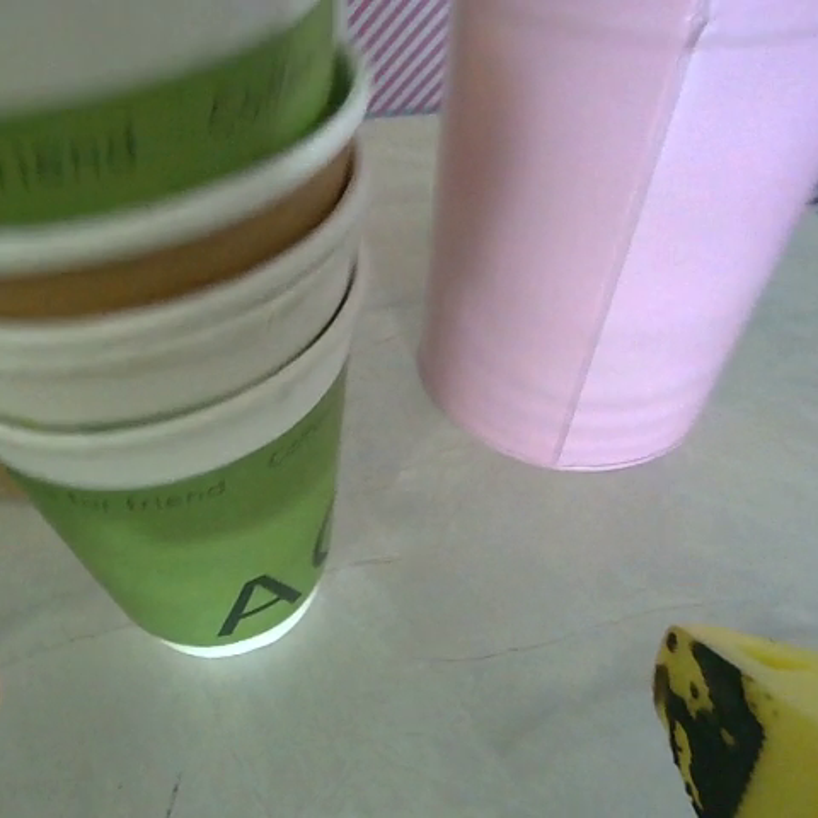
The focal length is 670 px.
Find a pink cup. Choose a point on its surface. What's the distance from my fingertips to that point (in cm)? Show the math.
Where the fingertips would meet: pixel (323, 663), depth ≈ 9.3 cm
Pink cup: pixel (636, 145), depth ≈ 14.4 cm
Forward = object depth - fingertip depth = 14.4 - 9.3 = 5.1 cm
Right of the fingertips ≈ 6.9 cm
Down from the fingertips ≈ -9.3 cm
Distance = √(forward² + right² + down²) = √(5.1² + 6.9² + (-9.3)²) = 12.7 cm
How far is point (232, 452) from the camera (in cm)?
11.8
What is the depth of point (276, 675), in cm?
18.4
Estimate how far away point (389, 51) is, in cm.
42.8
